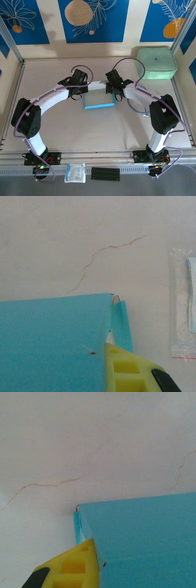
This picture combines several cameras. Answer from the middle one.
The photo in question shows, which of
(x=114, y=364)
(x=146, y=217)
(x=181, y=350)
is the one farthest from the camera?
(x=146, y=217)

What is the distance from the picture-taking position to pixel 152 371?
0.205 feet

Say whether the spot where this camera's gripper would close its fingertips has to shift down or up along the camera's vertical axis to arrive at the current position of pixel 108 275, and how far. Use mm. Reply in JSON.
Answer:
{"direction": "up", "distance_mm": 57}

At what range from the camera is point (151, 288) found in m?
0.191

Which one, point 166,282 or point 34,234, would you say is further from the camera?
point 34,234

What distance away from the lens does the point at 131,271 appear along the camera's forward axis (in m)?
0.197

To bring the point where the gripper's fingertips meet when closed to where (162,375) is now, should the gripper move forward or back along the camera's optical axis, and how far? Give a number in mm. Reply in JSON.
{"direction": "back", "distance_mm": 34}

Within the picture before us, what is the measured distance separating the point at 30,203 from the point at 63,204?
0.165 feet

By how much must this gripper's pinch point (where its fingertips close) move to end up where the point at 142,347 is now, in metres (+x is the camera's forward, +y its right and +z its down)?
(0.087, 0.048, 0.027)

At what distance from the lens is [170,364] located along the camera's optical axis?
175mm

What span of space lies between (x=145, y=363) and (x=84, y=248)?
0.169m

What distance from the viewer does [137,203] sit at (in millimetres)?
211

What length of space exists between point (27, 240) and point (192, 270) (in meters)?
0.215

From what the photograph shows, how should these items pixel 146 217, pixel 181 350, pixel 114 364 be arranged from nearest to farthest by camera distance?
pixel 114 364 → pixel 181 350 → pixel 146 217

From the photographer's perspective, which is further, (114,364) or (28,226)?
(28,226)

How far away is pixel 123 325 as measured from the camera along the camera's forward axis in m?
0.187

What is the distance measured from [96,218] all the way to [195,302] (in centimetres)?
16.2

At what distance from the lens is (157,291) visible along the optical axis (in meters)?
0.189

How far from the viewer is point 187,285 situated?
0.187m

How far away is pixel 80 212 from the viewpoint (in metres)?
0.217

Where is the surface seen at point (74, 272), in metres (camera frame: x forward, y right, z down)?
(0.204, -0.030, -0.027)

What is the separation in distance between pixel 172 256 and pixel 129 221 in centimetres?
7.1

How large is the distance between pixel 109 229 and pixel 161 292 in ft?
0.341

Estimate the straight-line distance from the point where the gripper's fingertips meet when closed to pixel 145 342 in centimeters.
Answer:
10.4

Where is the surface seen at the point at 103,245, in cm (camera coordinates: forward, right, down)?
(20.6, 0.8, -6.2)

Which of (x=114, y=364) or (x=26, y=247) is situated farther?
(x=26, y=247)

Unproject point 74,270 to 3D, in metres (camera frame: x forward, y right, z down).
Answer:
(0.204, -0.029, -0.030)
